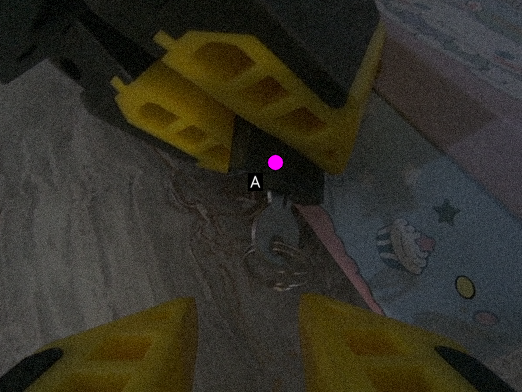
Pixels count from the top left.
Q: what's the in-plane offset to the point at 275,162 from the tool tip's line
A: Right: 0.7 cm and up: 3.9 cm
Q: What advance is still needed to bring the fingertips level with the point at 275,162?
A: 1.2 cm
